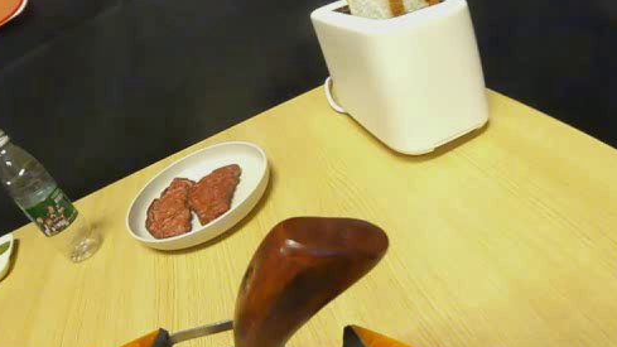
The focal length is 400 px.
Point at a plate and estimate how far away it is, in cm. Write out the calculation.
Pixel: (237, 152)
Edges: (129, 232), (267, 163)
Size in pixels = √((267 − 129)² + (232 − 163)²) = 154 px
Real size ≈ 20.0 cm
Distance from the camera = focal length × real size / size in pixels = 400 × 20.0 / 154 = 51.9 cm
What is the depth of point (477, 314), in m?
0.217
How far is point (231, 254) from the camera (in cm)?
39.4
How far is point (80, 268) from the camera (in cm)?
49.0
